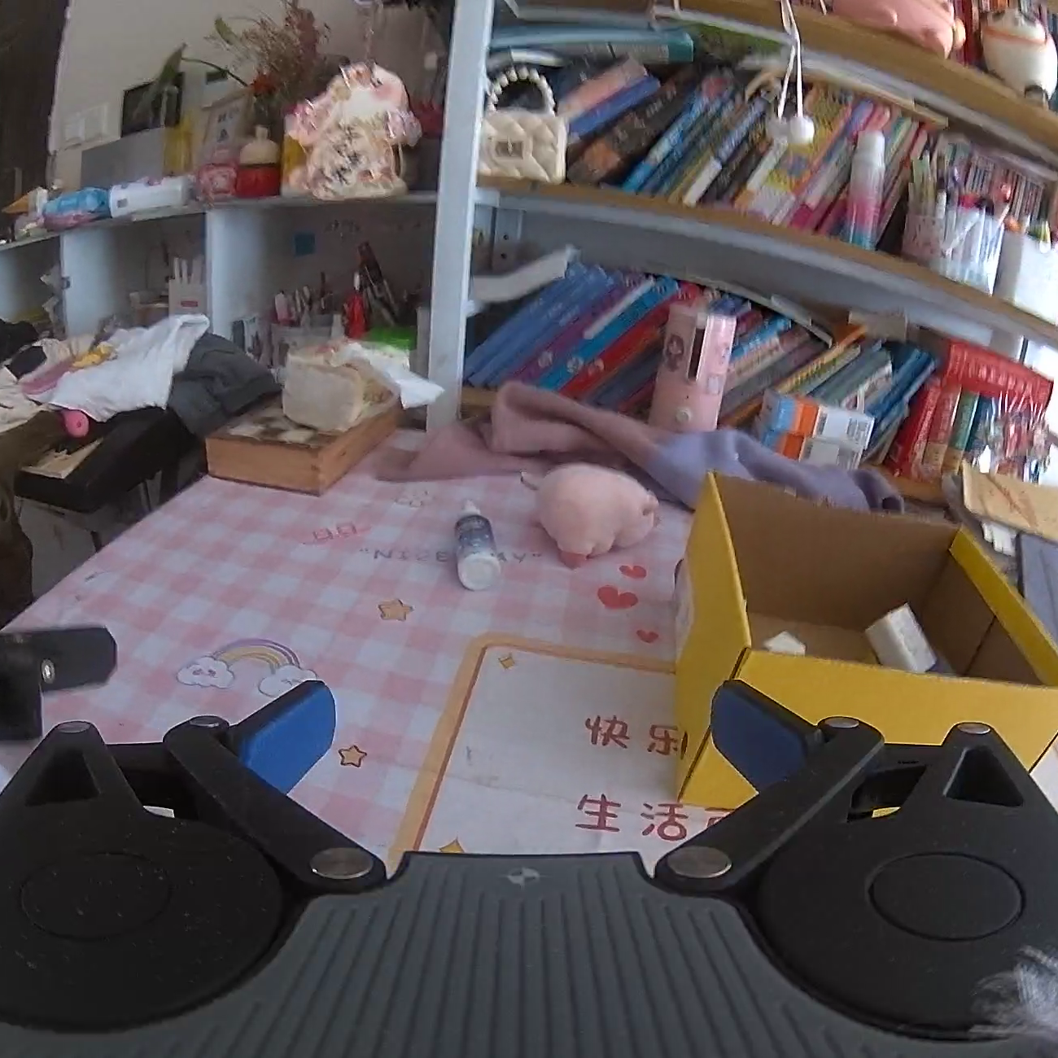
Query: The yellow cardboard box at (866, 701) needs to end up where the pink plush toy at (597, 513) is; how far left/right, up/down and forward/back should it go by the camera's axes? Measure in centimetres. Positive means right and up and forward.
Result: (-10.5, 10.3, 25.5)
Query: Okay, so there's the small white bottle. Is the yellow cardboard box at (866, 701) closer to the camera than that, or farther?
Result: closer
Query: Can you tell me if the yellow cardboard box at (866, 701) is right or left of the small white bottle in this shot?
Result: right
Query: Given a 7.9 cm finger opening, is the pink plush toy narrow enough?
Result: No
